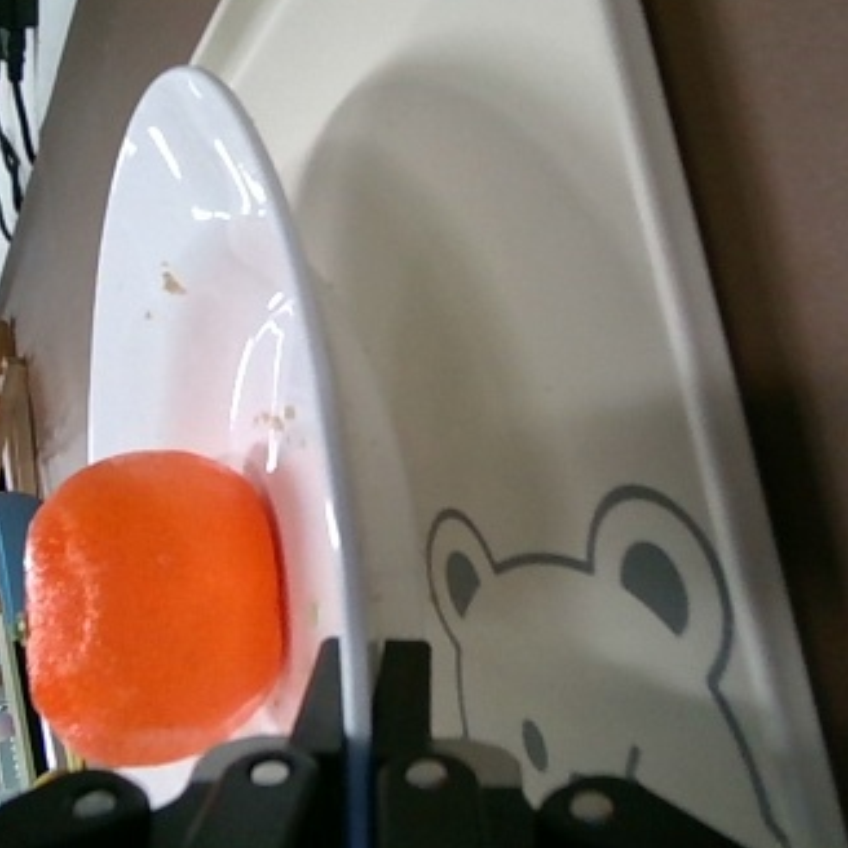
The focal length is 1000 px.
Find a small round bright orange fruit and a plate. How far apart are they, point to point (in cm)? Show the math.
Small round bright orange fruit: at (156, 580), depth ≈ 22.1 cm
Plate: at (208, 358), depth ≈ 27.7 cm
Offset across the image ≈ 4.8 cm
Depth offset = 27.7 - 22.1 = 5.6 cm
Distance = √(offset across the image² + depth offset²) = √(4.8² + 5.6²) = 7.4 cm
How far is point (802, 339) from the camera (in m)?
0.139
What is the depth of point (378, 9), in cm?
23.2
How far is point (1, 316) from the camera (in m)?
1.137
